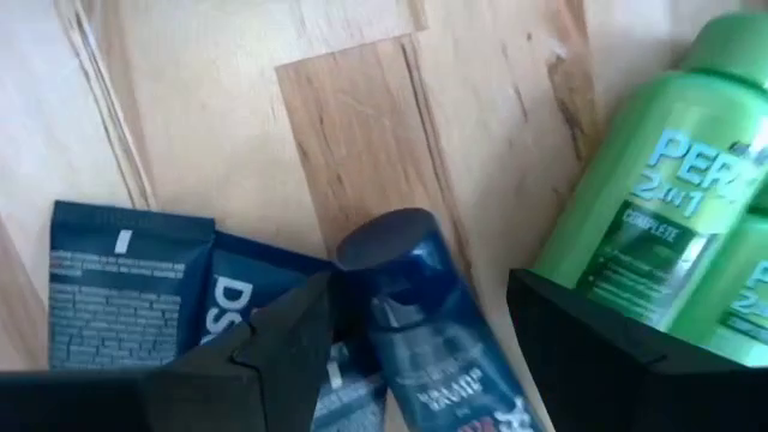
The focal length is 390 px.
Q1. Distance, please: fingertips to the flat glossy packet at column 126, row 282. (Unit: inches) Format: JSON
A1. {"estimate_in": 3.3}

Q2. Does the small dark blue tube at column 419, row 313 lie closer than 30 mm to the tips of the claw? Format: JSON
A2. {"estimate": true}

